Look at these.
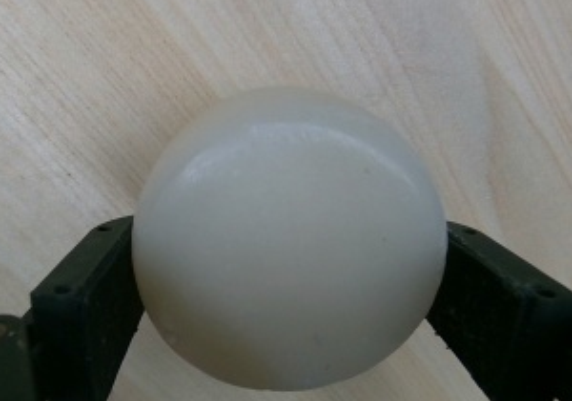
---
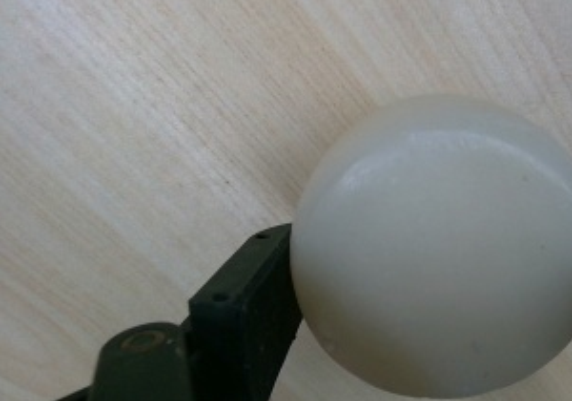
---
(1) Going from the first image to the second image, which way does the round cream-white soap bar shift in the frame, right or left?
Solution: right
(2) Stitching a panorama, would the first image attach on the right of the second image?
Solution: yes
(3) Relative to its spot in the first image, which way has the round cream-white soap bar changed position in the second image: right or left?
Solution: right
